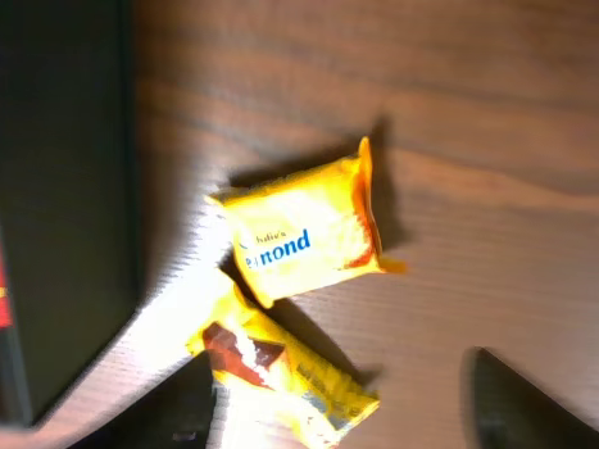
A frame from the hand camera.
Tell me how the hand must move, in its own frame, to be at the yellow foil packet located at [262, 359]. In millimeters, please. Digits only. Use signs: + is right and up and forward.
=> (-37, -72, 87)
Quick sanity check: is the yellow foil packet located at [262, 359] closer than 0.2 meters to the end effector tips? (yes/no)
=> yes
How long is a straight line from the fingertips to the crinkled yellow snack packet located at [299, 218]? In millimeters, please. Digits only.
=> 91
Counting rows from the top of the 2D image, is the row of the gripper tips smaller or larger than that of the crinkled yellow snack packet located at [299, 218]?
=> larger
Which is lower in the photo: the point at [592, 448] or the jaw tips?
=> the point at [592, 448]
